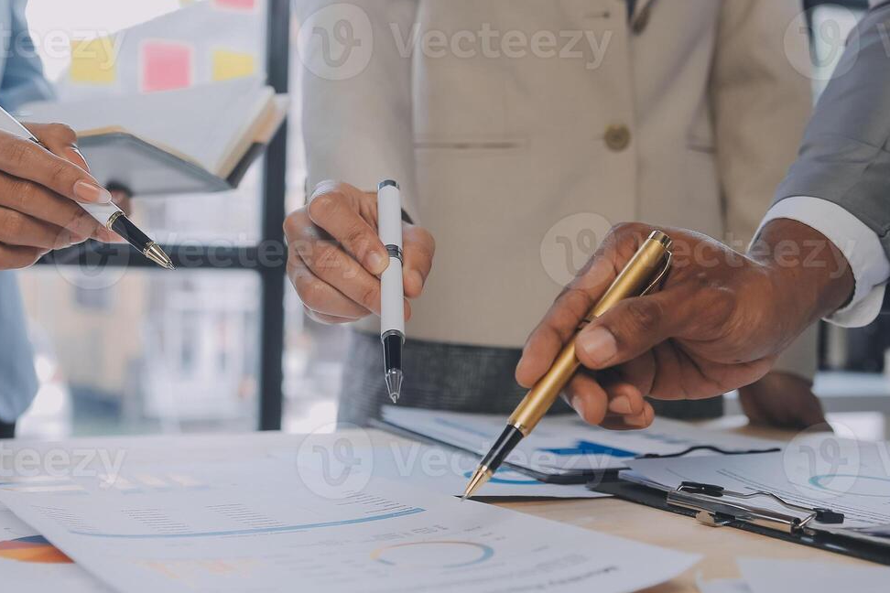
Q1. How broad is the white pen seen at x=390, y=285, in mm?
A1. 11 mm

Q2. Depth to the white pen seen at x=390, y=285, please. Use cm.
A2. 68.6 cm

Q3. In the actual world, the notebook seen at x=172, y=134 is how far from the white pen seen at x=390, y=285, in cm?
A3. 24.3 cm

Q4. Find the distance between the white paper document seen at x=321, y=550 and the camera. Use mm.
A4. 511 mm

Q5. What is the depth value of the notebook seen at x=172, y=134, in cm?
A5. 85.7 cm

